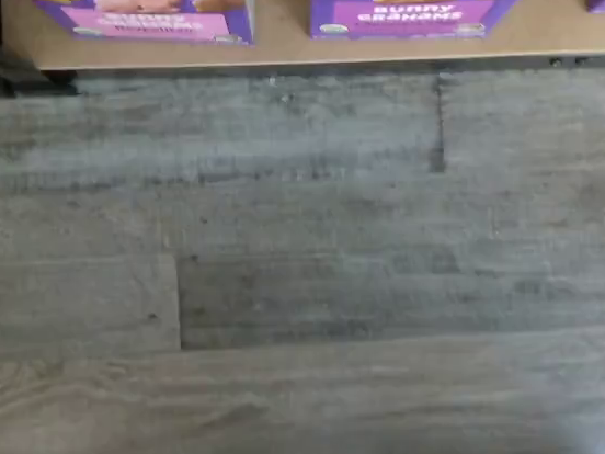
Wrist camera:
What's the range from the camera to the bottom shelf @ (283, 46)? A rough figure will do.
roughly 52 cm
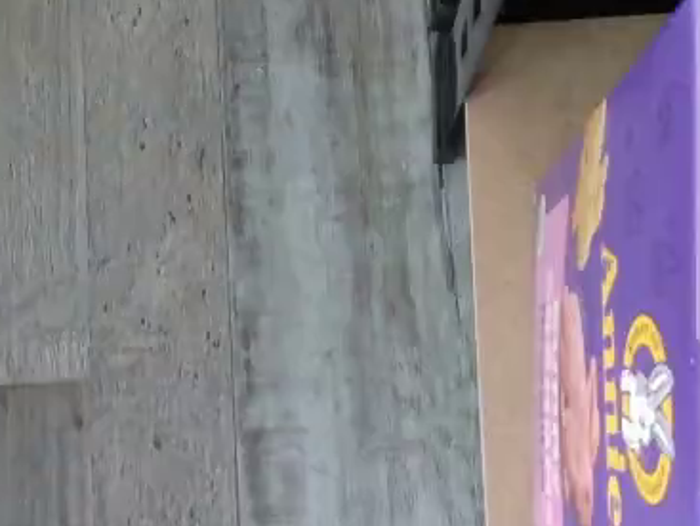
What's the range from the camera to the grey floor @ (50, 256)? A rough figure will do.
roughly 46 cm
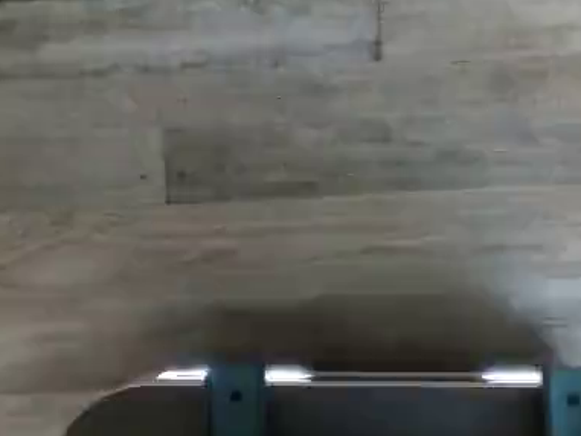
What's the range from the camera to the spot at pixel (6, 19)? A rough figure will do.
roughly 102 cm
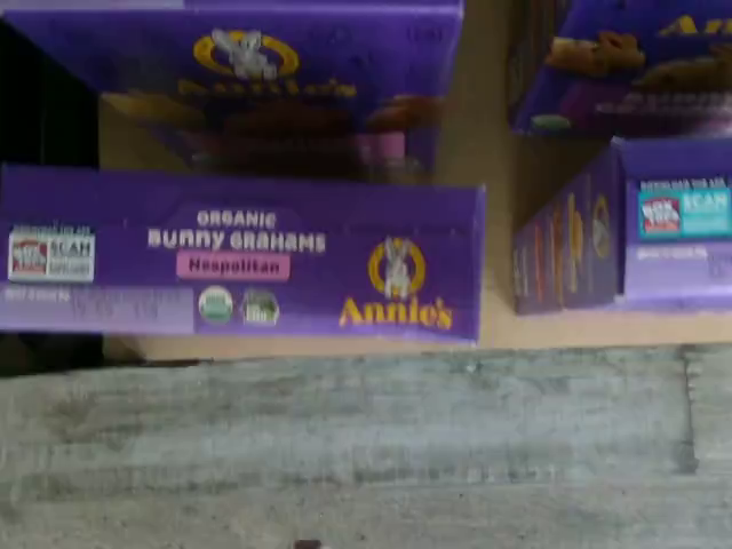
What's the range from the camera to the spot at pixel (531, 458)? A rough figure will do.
roughly 45 cm
